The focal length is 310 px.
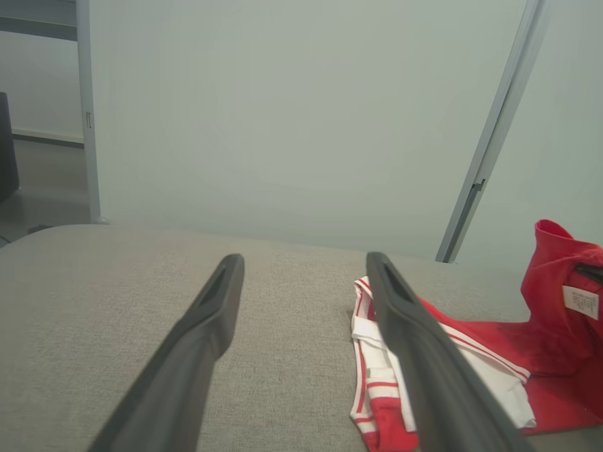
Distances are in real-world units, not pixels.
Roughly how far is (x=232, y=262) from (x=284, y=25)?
73.5 centimetres

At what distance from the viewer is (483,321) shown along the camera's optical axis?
1.241 feet

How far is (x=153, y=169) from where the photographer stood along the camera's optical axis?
2.542ft

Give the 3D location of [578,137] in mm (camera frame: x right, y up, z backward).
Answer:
(754, 244, -801)

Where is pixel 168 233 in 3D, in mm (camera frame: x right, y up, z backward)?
(-215, -12, -505)

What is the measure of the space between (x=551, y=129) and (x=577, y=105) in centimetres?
8.4

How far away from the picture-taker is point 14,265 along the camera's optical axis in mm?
368

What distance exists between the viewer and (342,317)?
0.35m

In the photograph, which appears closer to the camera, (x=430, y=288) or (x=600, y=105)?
(x=430, y=288)

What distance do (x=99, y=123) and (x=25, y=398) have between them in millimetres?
687

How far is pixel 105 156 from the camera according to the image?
76.0cm

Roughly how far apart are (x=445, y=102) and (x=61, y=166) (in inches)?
97.05

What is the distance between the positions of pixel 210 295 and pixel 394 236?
848 millimetres

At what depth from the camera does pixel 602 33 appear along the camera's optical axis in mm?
706

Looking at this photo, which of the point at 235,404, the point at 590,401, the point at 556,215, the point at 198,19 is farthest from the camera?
the point at 556,215

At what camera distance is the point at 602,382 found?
265mm

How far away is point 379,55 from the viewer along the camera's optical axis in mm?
713

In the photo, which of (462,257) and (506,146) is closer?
(506,146)

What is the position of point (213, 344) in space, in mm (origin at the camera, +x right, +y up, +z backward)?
(-22, -29, -75)

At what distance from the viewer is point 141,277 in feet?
1.23

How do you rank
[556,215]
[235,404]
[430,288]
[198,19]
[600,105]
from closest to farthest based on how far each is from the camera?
[235,404] → [430,288] → [198,19] → [600,105] → [556,215]

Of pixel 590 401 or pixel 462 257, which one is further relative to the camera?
pixel 462 257

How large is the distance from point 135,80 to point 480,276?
0.83 metres
